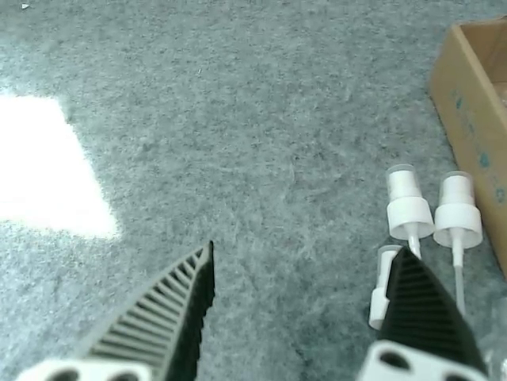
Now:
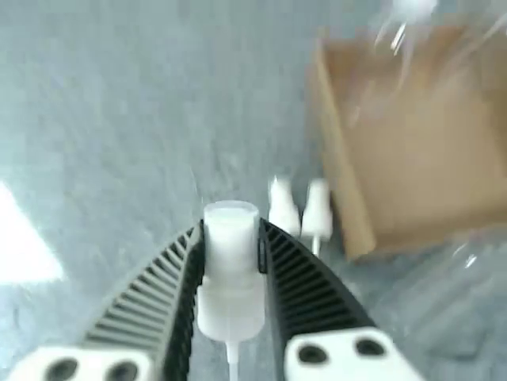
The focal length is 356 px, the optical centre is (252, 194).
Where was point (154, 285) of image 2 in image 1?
on the gripper
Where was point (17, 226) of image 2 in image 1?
[74, 177]
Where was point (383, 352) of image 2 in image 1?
on the gripper
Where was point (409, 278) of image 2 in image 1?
out of view
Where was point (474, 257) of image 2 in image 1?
out of view
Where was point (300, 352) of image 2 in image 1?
on the gripper
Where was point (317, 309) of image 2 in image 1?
on the gripper
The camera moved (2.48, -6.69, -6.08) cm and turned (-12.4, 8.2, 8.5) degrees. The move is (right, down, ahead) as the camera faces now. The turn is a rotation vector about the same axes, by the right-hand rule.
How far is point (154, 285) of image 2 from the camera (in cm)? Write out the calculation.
In image 1: it moves with the camera, so can't triangulate
Depth: about 9.9 cm
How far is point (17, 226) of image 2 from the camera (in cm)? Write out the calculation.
In image 1: (74, 177)
Lens distortion: small
Corrected for the turn = (74, 177) rotated by (12.4, -8.2, -8.5) degrees = (-8, 127)
Disparity in y = 127 - 226 = -99 px
Pixels from centre = 127 - 194 = -67 px
Depth = (focal length * move down - pixels from centre * move ahead) / disparity = (356 * (-6.69) - (-67) * (-6.08)) / (-99) = (-2381.64 - 407.36) / (-99) = -2789 / (-99) = 28.2 cm
